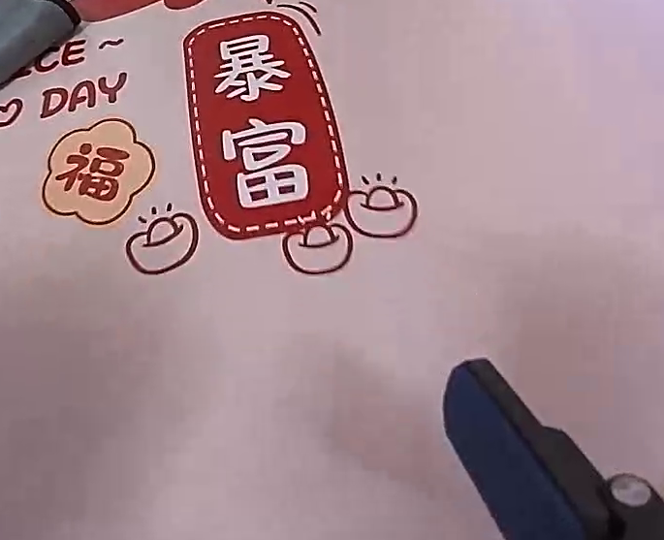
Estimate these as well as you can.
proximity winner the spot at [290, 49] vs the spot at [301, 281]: The spot at [301, 281].
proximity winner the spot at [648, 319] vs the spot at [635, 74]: The spot at [648, 319].
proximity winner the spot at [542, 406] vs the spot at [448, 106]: The spot at [542, 406].
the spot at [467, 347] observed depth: 0.312 meters.
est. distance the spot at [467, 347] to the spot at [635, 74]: 0.266 meters.
